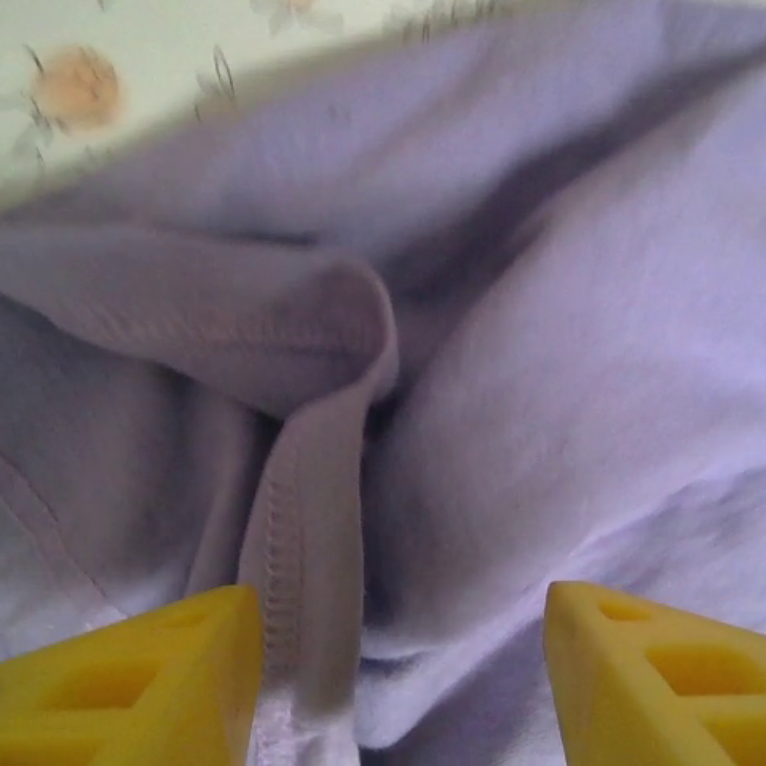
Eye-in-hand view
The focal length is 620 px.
Along the approach direction, how far is the shirt located at (315, 529) past the fingertips (centimetres)? Number only.
1.9
Please report the left/right offset of the shirt located at (315, 529) from the gripper. (Unit: centimetres)
left 1.5
